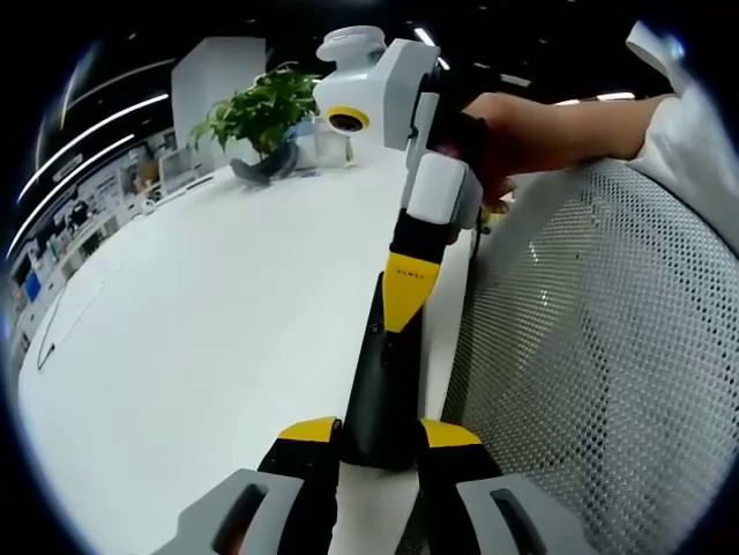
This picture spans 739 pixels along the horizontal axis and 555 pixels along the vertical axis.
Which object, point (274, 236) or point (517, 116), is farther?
point (274, 236)

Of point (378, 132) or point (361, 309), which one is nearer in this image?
point (378, 132)

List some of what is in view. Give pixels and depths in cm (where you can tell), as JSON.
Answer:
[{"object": "remote", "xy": [381, 387], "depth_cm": 12.3}, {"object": "mesh chair", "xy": [601, 370]}]

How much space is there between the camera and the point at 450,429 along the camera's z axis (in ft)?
0.318

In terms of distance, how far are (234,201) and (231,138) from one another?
24.3 cm

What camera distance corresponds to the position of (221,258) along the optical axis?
0.838 feet

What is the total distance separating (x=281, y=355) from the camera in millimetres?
158

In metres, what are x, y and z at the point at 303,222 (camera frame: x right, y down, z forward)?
(-0.108, -0.100, 0.312)

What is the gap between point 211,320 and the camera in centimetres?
18.0

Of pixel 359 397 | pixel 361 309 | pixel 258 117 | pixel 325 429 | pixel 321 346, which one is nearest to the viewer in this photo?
pixel 325 429

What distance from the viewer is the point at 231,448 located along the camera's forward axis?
0.343 feet

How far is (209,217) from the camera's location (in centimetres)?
36.3

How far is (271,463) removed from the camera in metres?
0.069

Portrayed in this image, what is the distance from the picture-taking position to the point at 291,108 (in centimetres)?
44.6

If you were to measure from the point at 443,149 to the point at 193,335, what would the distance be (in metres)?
0.230

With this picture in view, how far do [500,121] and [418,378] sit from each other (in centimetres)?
16.7

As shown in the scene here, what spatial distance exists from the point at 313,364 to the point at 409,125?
0.529ft

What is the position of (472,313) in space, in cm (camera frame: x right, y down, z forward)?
(7.5, 1.5, 19.2)
